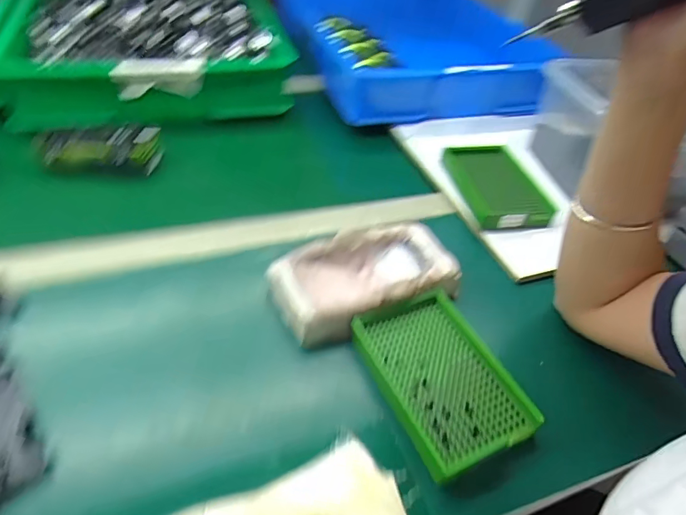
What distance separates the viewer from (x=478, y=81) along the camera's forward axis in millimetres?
628

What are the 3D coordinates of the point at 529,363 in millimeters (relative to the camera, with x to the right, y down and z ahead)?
(162, 92, 385)

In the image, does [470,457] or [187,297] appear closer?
[470,457]

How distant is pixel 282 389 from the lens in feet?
3.174

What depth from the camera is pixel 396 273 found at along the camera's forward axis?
1.369 feet

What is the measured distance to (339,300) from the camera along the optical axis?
377mm

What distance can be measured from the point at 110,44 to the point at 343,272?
61.1cm

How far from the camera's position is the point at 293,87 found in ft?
2.452

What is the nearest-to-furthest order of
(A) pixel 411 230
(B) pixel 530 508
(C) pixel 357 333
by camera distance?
1. (B) pixel 530 508
2. (C) pixel 357 333
3. (A) pixel 411 230

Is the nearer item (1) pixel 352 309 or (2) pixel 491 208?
(1) pixel 352 309

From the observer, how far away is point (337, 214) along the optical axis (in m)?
0.507

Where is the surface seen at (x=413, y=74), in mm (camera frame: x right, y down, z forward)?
(94, -244, 590)

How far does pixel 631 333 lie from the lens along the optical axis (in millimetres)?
357

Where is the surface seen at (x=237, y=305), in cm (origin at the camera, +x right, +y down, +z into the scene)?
(-20.8, 9.4, 87.0)

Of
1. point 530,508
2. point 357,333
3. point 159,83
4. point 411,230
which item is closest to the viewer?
point 530,508

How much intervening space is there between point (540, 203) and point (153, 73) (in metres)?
0.530

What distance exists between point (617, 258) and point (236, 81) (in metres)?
0.497

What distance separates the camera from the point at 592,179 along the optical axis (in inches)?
12.40

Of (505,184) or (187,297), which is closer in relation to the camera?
(505,184)

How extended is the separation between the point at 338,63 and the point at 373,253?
0.419m

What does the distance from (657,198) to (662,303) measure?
76mm

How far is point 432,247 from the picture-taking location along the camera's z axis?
435 mm

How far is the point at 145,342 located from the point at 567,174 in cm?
77.0
